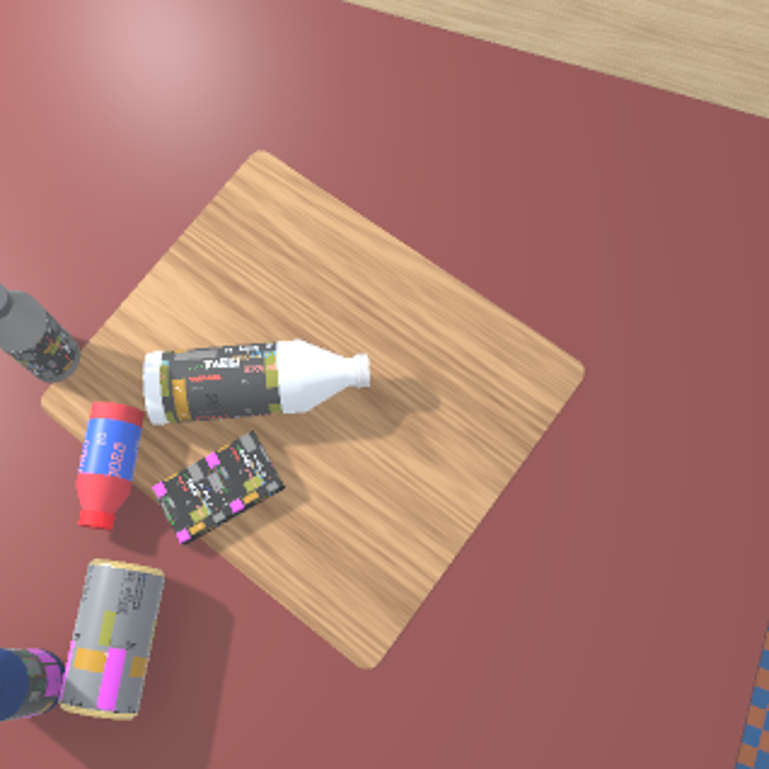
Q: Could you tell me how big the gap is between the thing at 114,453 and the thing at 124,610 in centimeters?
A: 2.8
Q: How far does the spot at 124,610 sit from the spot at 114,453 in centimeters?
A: 13.8
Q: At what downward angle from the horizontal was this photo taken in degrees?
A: 74
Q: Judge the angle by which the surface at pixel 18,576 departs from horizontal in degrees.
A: 0
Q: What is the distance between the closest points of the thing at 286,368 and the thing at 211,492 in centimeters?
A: 1.2
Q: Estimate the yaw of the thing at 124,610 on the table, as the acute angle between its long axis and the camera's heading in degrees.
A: 7
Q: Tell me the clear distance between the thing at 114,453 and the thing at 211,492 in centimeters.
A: 1.9
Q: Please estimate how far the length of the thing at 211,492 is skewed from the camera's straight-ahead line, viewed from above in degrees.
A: 59
